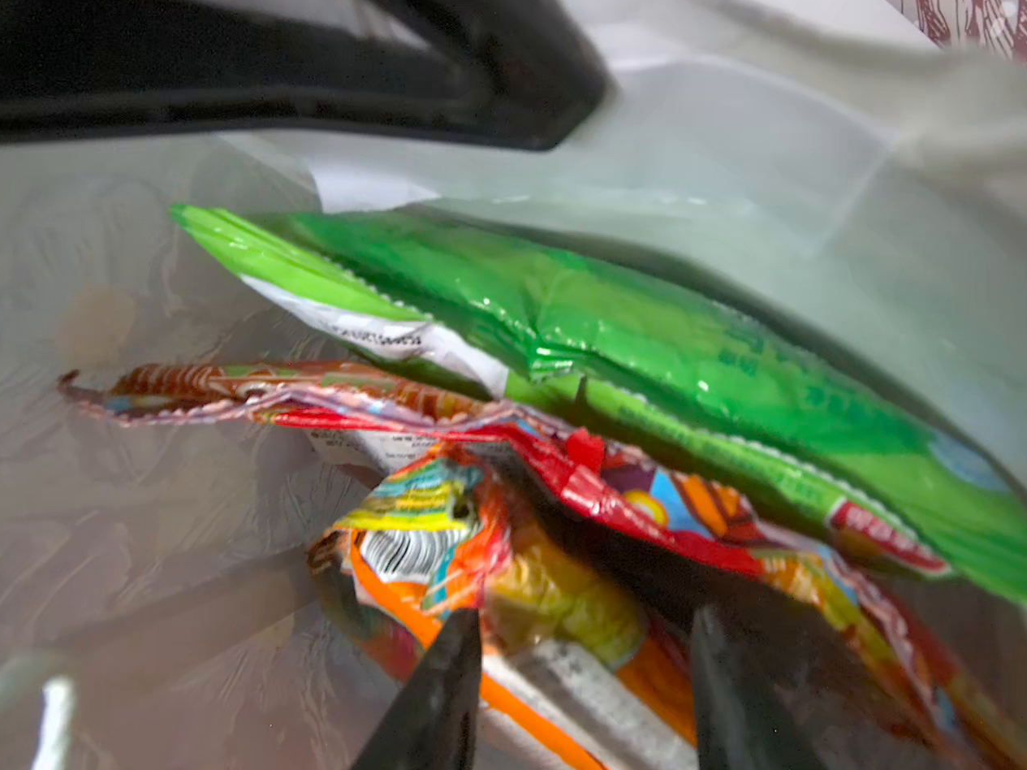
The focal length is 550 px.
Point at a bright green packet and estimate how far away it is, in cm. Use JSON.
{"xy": [574, 336], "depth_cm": 10.4}
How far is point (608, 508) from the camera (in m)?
0.103
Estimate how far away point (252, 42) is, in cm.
6.1
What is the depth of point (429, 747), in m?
0.067
